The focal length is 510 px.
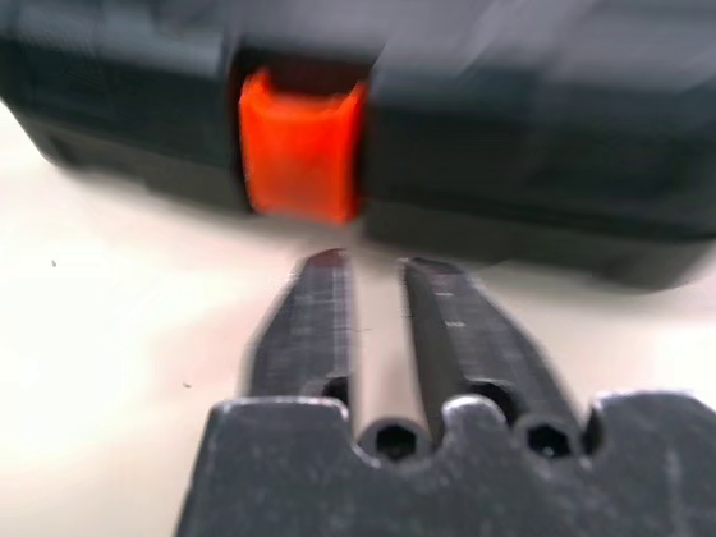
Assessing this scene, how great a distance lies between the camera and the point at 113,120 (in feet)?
0.46

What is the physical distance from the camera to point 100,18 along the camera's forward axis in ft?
0.41

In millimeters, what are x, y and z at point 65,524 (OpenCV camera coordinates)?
(-64, 56, 108)

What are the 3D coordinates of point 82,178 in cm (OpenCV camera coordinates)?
(-9.8, -3.2, 17.4)

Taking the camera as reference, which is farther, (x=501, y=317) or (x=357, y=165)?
(x=357, y=165)

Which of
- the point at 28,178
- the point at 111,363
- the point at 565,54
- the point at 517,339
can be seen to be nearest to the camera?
the point at 517,339

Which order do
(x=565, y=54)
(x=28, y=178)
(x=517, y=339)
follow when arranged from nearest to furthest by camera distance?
(x=517, y=339) < (x=565, y=54) < (x=28, y=178)

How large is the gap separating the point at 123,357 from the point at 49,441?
2.6cm

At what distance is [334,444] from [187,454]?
0.08 m

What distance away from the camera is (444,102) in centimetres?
10.6

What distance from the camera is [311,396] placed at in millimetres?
66

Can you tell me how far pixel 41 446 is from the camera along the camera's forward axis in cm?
11.8

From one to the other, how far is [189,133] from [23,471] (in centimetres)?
9.1

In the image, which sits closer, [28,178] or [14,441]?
[14,441]

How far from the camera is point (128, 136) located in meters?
0.14

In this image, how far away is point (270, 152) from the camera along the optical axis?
0.12m

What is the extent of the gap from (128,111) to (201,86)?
29 millimetres

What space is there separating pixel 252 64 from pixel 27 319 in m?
0.10

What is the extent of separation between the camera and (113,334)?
13.7 cm

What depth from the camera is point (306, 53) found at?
112mm

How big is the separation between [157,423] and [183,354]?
0.02m

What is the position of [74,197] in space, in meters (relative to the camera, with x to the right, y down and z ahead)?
(-0.098, -0.024, 0.168)

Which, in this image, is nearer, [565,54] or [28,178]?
[565,54]
